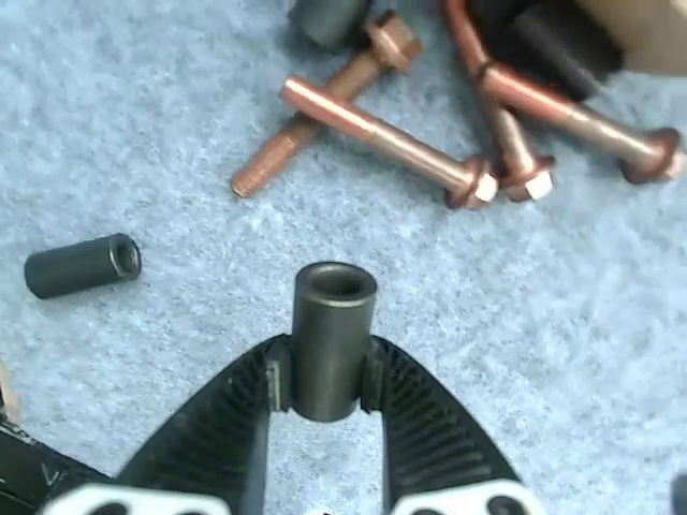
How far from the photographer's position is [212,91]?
0.15 meters

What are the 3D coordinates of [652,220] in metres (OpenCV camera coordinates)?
(0.106, -0.013, 0.174)

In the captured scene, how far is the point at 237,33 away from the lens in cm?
14.8

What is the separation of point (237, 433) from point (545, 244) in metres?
0.13

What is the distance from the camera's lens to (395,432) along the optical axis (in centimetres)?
9.3

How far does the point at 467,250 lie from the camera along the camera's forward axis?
0.586 ft

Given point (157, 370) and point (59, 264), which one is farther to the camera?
point (157, 370)

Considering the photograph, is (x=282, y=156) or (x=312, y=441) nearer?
(x=282, y=156)

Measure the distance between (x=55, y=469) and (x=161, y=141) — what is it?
0.16 metres

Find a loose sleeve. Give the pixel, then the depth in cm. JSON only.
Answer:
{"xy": [85, 265], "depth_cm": 16.4}

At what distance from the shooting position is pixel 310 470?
223mm

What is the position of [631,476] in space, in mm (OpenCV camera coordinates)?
(128, 102, 226)

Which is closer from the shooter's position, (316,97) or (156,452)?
(156,452)

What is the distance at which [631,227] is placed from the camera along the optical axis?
0.574 feet

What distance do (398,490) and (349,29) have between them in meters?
0.12

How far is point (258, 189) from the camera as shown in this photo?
165 mm

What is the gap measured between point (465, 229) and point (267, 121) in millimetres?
78

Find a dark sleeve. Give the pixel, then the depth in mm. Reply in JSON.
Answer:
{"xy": [334, 334], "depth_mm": 105}

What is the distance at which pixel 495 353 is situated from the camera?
0.20 m
